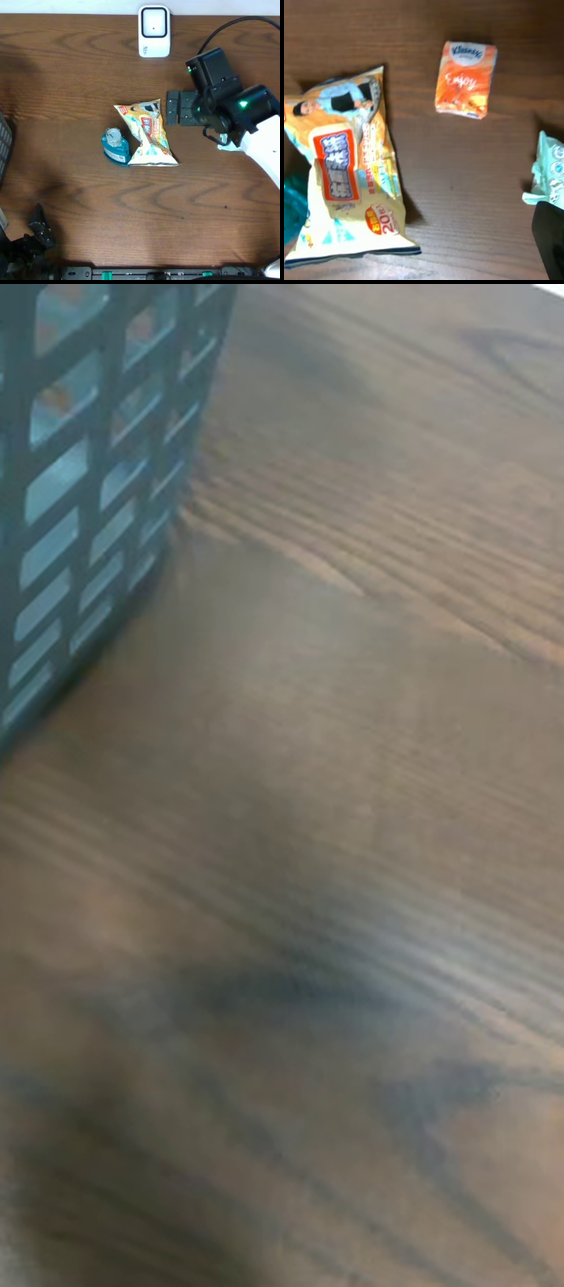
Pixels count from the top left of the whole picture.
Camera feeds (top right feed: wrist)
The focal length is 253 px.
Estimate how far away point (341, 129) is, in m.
0.25
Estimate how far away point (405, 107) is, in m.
0.29
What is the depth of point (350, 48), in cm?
30.4
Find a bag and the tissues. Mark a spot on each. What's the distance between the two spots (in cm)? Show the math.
Bag: at (345, 164), depth ≈ 26.3 cm
Tissues: at (465, 68), depth ≈ 25.6 cm
Gap in the image plane ≈ 15.8 cm
Depth gap = 26.3 - 25.6 = 0.7 cm
Straight-line distance = √(gap in the image plane² + depth gap²) = √(15.8² + 0.7²) = 15.8 cm
